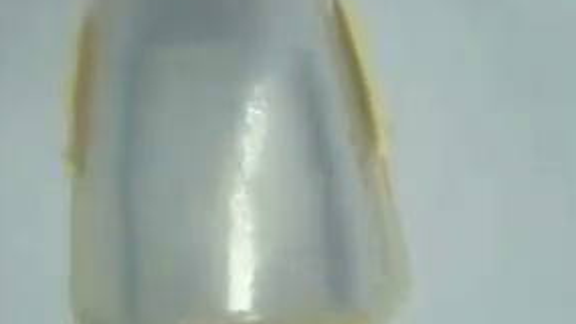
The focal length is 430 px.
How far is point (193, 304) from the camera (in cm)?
16.9
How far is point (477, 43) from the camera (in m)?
0.268
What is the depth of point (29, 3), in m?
0.274
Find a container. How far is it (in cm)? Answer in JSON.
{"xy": [241, 248], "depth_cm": 18.1}
